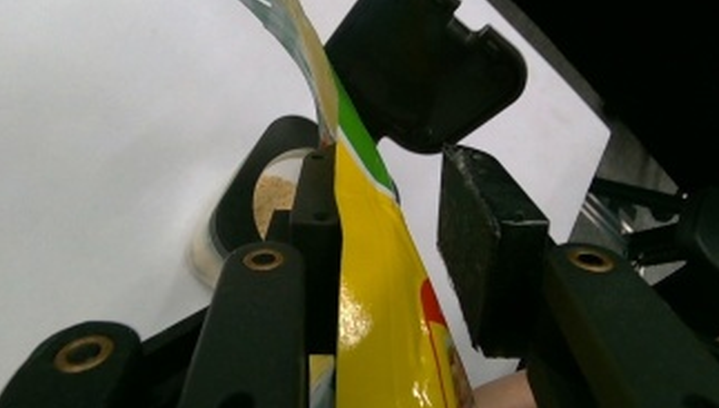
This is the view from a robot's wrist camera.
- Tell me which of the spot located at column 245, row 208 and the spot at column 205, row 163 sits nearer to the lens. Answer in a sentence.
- That's the spot located at column 245, row 208.
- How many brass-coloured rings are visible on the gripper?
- There are three brass-coloured rings visible.
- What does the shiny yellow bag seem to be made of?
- Thin, glossy plastic
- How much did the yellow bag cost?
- The photo doesn't show the bag's price, so I can't tell.
